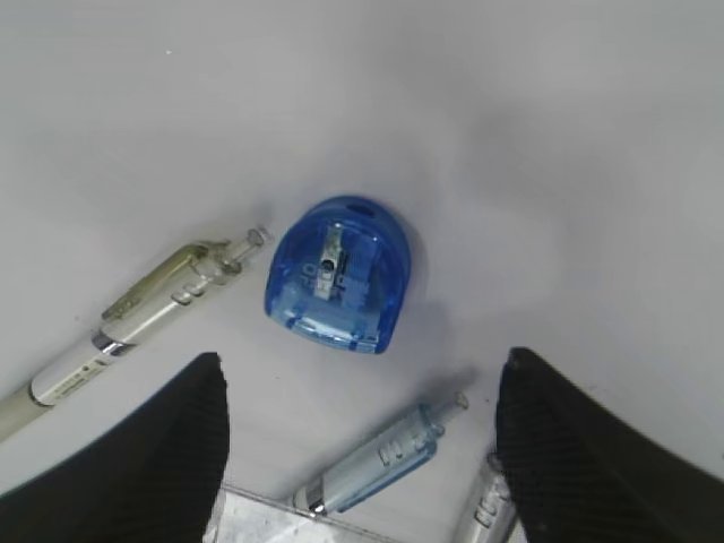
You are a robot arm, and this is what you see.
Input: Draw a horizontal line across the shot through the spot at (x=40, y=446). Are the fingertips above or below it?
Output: above
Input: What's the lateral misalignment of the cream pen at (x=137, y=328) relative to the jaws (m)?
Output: 0.066 to the left
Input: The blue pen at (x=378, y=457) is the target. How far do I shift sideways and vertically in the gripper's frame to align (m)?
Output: 0.006 to the right, 0.054 down
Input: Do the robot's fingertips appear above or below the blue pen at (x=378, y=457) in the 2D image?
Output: above
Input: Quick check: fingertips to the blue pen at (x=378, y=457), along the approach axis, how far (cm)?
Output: 2.8
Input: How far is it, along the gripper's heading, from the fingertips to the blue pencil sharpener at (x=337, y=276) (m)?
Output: 0.032
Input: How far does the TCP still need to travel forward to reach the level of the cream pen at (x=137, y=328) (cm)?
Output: 4.6
